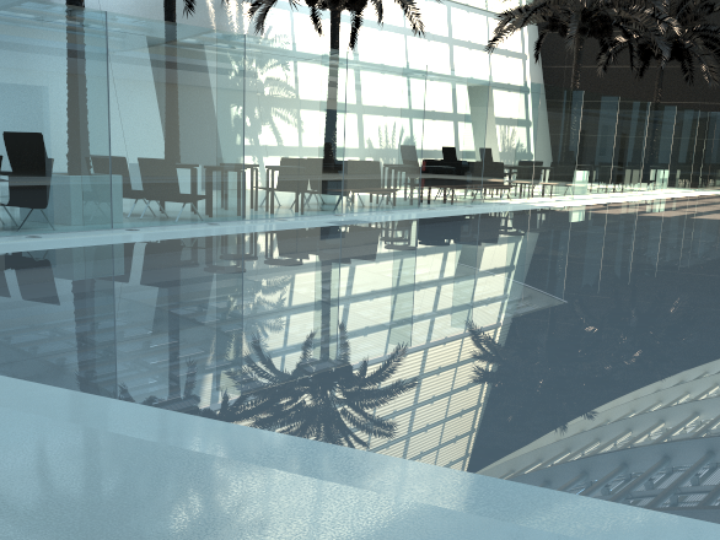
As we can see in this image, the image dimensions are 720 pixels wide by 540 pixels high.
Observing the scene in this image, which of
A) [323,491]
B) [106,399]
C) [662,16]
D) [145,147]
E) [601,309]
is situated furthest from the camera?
[662,16]

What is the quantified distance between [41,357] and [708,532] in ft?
13.3

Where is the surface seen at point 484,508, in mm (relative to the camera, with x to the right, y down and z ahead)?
(457, 862, 3829)

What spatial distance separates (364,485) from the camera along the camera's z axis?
404 centimetres

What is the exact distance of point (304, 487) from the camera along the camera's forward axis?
12.8ft

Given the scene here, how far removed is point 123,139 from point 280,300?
6.29 meters

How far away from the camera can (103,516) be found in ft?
11.5

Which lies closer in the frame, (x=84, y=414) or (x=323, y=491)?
(x=323, y=491)

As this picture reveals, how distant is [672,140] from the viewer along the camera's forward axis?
118ft

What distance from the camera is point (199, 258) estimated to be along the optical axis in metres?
11.8

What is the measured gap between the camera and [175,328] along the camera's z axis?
7.45 m

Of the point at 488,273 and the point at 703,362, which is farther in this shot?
the point at 488,273

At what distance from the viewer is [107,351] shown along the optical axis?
655 centimetres

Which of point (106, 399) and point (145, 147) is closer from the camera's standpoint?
point (106, 399)

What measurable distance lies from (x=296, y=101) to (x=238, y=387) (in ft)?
40.9

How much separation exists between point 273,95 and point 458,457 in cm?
1324

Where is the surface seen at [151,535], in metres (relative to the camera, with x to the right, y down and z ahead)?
(-0.67, 0.85, 3.35)

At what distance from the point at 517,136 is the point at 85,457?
22.0 meters

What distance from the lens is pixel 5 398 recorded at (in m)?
5.20

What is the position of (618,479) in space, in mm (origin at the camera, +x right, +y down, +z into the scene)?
(1064, 852, 4338)

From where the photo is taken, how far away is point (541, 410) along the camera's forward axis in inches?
216

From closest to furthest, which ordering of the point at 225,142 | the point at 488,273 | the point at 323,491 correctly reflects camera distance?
the point at 323,491 < the point at 488,273 < the point at 225,142

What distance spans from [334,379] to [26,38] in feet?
28.1
